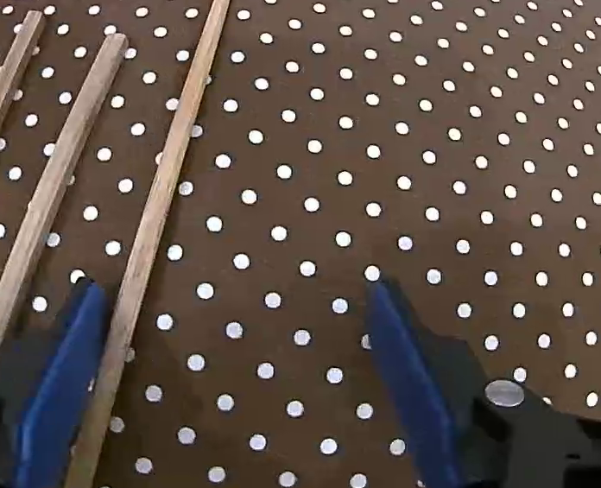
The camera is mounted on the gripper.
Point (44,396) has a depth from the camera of 8.2 cm.
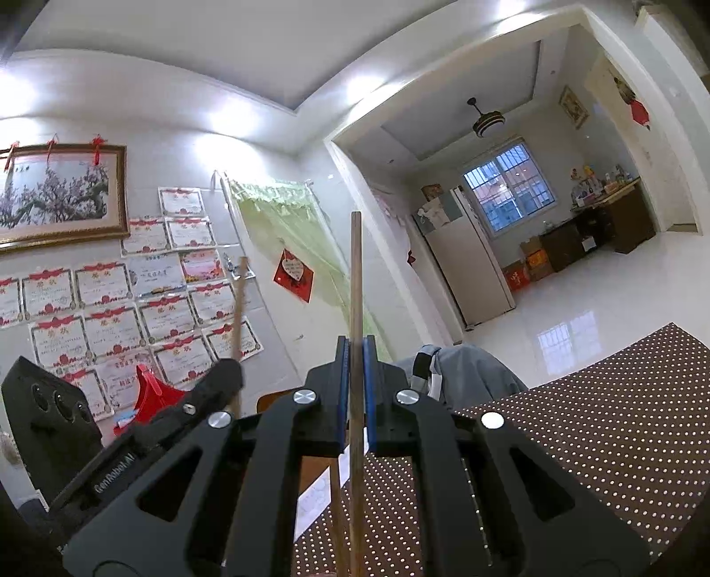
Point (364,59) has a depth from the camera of 155.1 cm.
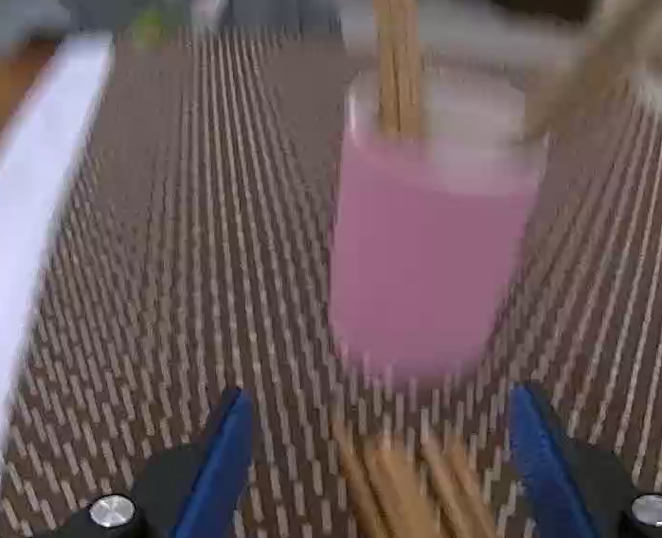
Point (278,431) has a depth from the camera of 24.2 cm.
